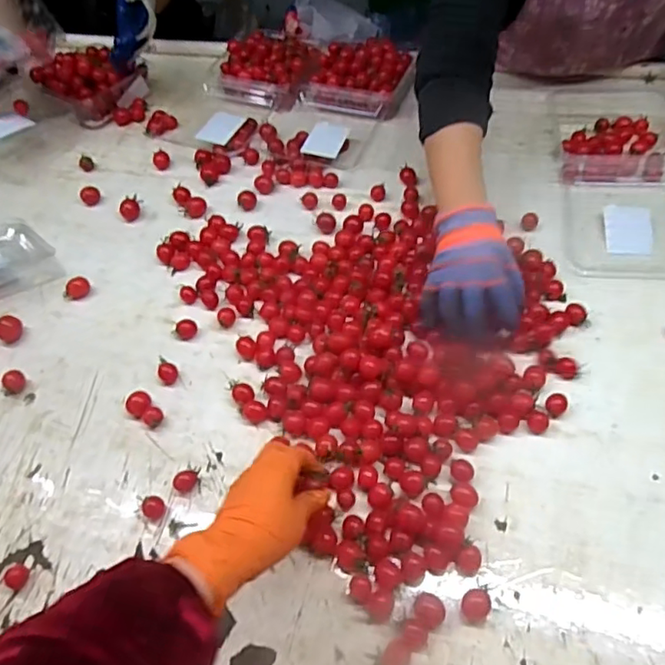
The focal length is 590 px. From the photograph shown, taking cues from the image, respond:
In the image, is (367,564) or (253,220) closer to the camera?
(367,564)

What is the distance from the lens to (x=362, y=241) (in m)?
0.80

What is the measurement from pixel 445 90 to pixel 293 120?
0.960 feet

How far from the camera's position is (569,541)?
0.56 meters

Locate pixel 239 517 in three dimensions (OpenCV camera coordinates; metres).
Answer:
(-0.073, 0.145, 0.464)

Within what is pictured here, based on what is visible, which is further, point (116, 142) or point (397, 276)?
point (116, 142)

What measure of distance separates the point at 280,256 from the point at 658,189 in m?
0.52

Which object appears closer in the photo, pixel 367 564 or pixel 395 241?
pixel 367 564

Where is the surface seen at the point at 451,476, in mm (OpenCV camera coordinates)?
(121, 145, 597)

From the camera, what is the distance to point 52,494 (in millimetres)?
630

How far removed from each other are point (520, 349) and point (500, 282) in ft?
0.28

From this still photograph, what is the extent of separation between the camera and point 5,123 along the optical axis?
92.7 centimetres

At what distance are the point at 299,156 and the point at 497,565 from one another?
2.129ft

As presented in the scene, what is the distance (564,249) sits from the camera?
0.77 m

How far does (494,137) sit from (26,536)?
0.85 metres

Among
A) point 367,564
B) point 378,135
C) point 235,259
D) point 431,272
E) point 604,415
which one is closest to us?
point 367,564

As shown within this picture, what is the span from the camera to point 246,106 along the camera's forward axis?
3.260ft

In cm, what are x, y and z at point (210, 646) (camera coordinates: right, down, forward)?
(-8.0, 20.7, 38.8)

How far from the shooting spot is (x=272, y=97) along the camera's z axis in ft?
3.23

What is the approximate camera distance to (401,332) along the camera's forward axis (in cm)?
70.9

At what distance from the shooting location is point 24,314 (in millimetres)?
774

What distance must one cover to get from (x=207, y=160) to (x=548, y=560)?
0.72m

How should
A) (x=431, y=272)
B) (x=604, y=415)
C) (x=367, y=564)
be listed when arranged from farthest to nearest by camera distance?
(x=431, y=272), (x=604, y=415), (x=367, y=564)
